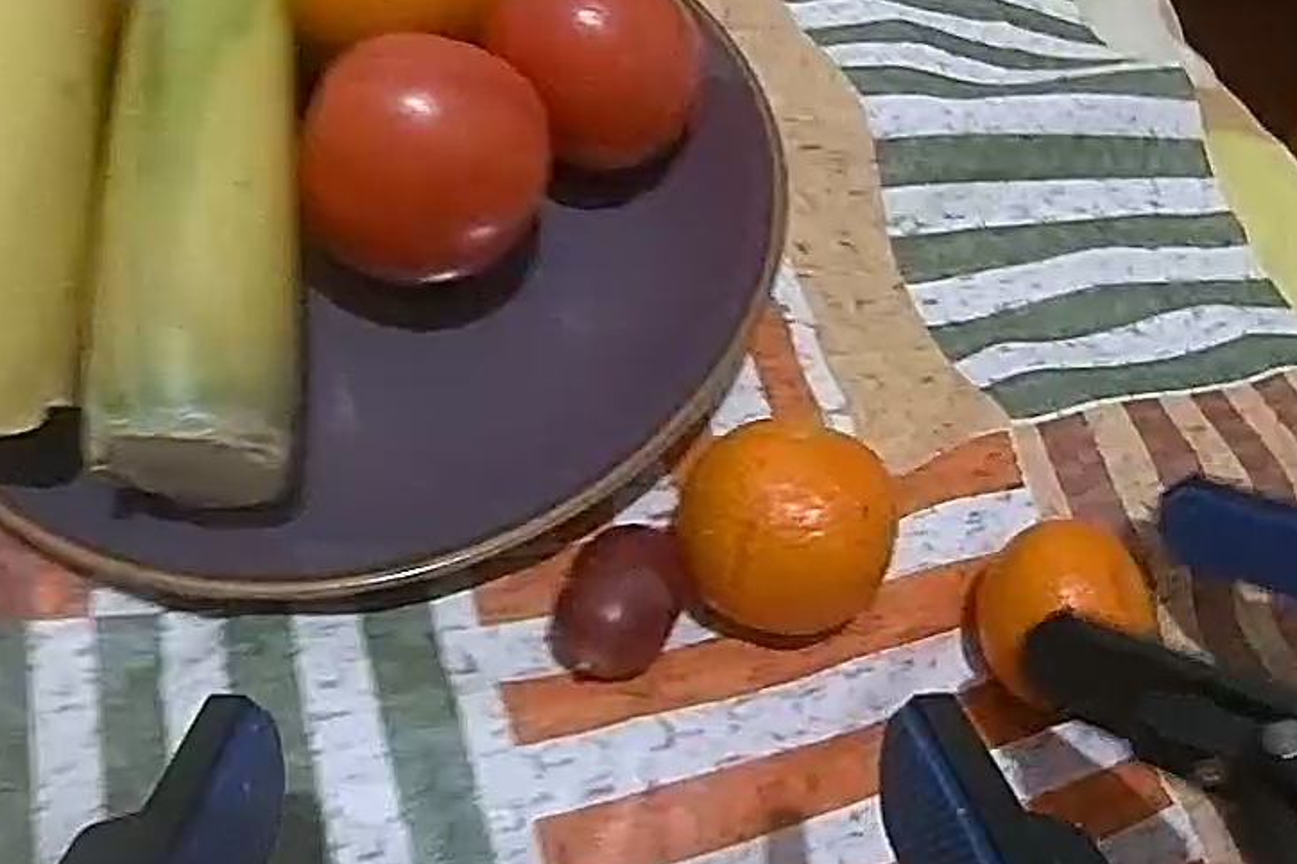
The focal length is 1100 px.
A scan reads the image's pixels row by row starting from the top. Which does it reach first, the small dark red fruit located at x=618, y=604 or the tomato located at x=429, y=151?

the tomato

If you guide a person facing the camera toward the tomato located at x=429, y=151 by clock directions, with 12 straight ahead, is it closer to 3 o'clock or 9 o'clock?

3 o'clock

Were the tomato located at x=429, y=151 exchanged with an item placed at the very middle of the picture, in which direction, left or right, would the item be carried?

left

